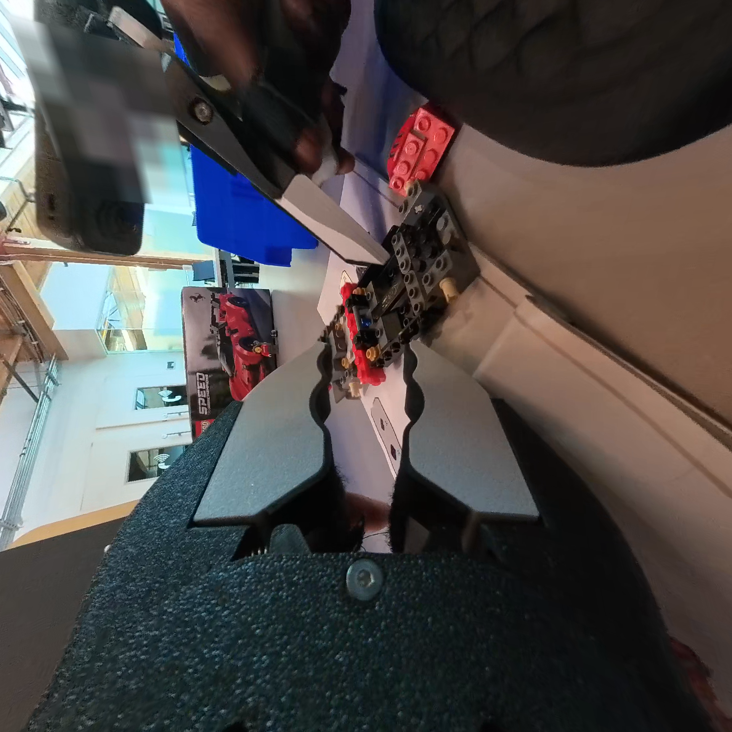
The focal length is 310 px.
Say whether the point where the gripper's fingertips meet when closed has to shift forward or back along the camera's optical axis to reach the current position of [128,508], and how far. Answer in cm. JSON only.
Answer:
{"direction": "forward", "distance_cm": 30.4}

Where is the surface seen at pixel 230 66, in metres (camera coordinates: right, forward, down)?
(-0.054, 0.123, -0.120)

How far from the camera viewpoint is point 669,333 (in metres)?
0.07

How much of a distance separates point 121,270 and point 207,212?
234.37 inches

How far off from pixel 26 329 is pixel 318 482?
19.342 ft

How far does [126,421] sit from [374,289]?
552.8 cm

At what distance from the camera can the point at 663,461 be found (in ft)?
0.23

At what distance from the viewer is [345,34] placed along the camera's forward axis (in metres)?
0.21

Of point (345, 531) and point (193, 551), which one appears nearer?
point (193, 551)

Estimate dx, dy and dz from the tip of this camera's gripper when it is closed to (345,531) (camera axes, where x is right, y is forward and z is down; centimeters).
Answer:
(-1.1, 3.3, 10.4)

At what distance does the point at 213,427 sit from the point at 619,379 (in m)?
0.11

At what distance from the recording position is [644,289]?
0.236 feet

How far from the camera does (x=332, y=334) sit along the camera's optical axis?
0.626 ft

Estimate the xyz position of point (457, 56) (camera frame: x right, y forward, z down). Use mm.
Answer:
(29, 97, -98)

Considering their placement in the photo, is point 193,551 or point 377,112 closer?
point 193,551

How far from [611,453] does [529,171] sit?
0.282ft

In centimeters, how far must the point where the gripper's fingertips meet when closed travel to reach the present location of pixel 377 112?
14.2

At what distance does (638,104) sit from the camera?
0.201ft

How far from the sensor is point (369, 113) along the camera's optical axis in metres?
0.19

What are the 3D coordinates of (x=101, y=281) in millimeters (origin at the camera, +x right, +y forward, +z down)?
(-4072, 4723, -1305)

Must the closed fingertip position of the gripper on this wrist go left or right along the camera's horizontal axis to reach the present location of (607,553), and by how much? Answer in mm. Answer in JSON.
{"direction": "right", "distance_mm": 44}

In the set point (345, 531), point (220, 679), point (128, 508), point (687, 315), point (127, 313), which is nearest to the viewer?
point (220, 679)

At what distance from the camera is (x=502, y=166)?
0.345ft

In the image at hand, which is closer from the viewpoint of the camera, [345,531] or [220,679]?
[220,679]

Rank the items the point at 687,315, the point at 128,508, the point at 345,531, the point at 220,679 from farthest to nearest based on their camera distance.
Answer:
the point at 128,508 → the point at 345,531 → the point at 687,315 → the point at 220,679

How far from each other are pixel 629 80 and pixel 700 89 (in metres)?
0.01

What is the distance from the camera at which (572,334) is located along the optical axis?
3.28 inches
